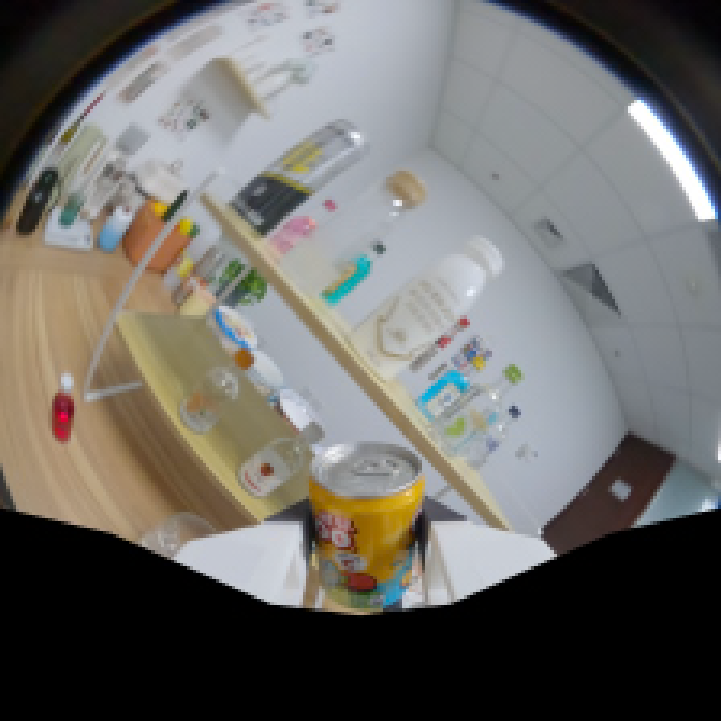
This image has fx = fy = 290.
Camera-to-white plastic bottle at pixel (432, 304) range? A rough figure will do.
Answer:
0.21 m, roughly.
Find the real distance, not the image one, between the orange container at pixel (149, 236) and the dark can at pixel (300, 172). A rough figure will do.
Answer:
Around 0.61 m.
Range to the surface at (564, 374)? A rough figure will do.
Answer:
Looks like 1.96 m.
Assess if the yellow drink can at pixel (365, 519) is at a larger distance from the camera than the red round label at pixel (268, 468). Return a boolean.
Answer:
False
